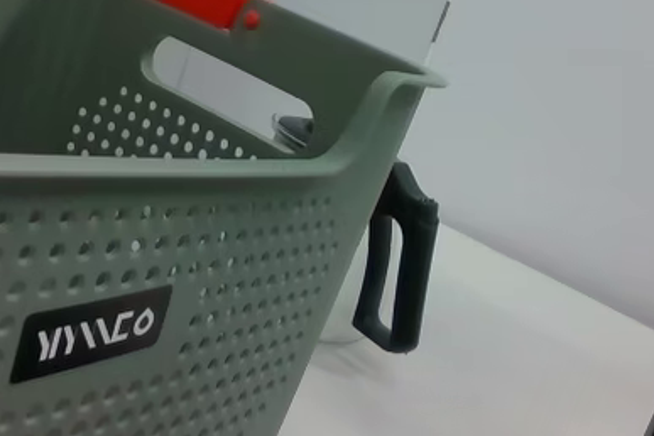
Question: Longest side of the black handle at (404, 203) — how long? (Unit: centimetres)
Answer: 10 centimetres

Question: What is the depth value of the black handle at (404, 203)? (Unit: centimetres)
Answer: 59 centimetres

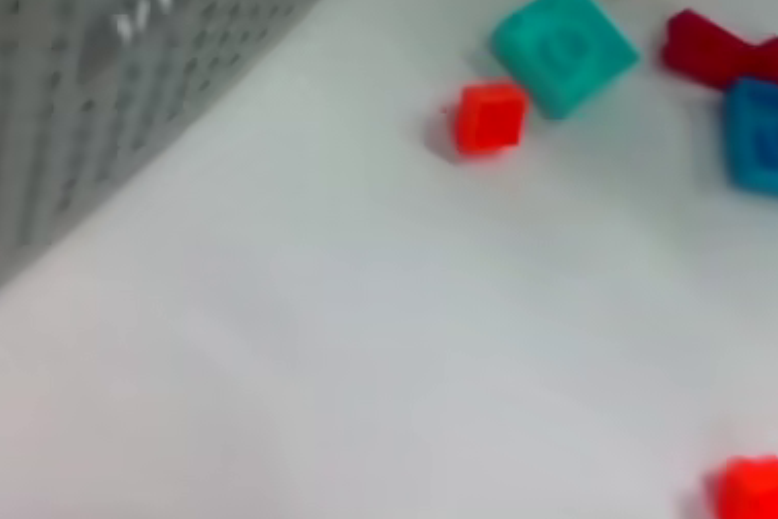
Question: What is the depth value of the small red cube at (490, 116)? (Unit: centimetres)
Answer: 33 centimetres

